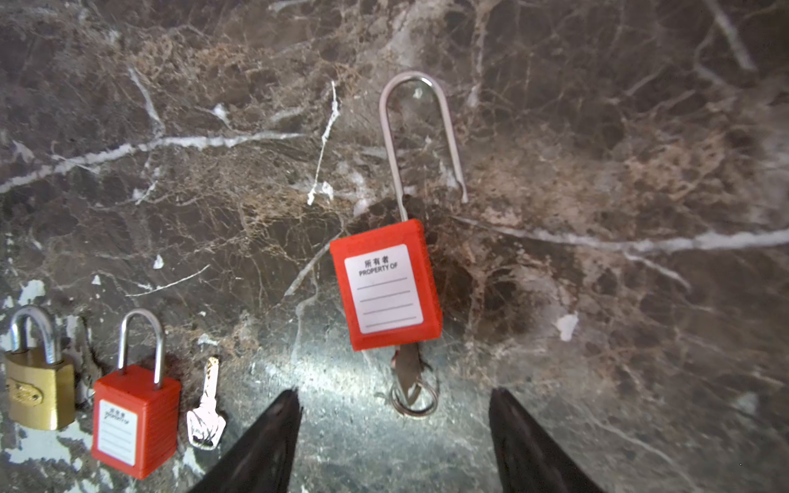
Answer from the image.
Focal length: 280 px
Operator: Trimming a strip off just one side edge, which side, right or left, would you crop to cut out the shackle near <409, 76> but keep the red padlock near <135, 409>?
Robot: right
Operator: After swapping the positions of the small silver key near <206, 423> and the shackle in an editor, which side of the small silver key near <206, 423> is the shackle on, right or left?
Robot: left
Operator: In a y-up frame laid over the photo, is the y component of the offset vector from the red padlock toward the shackle negative or positive?
Robot: positive
Operator: In OpenGL-style texture coordinates with v = 0 at the bottom of the image, which has the smaller v, the shackle or the red padlock?
Robot: the red padlock
Operator: Imagine arms parked at each side of the frame. Which arm, left or right, would need to stretch more to reach the red padlock?
Robot: right
